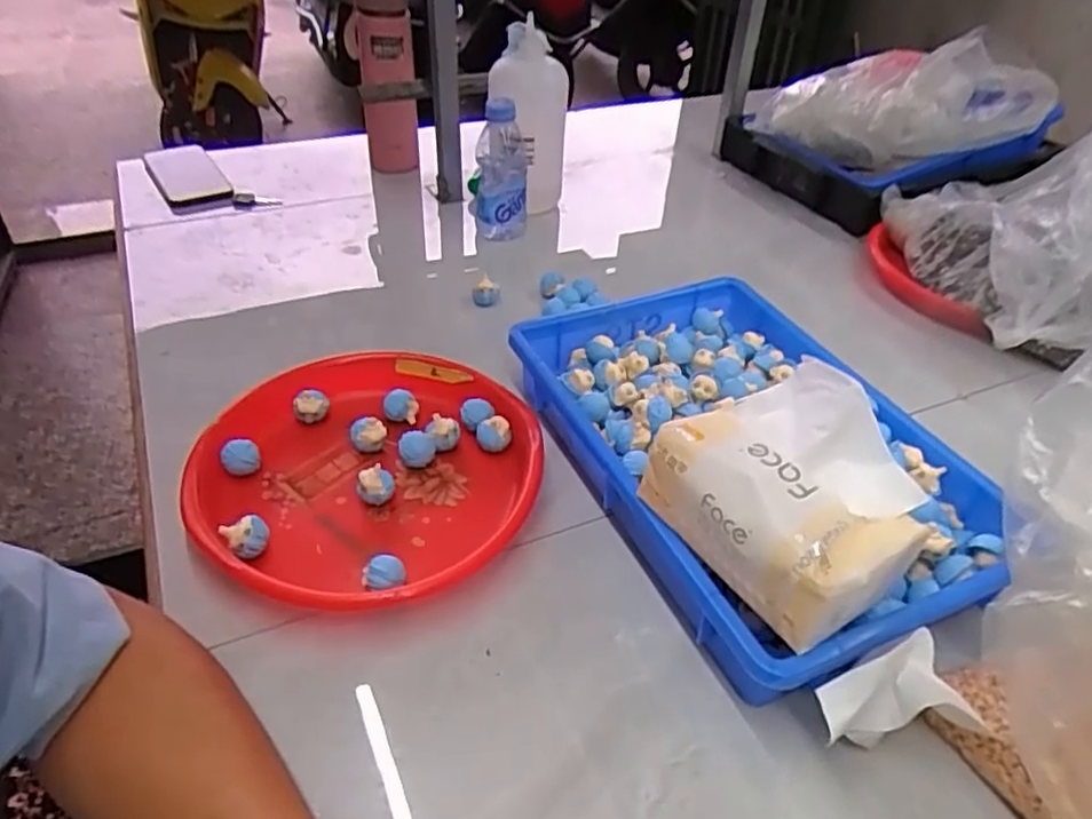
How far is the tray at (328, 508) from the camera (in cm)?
56.4
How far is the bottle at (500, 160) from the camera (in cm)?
85.9
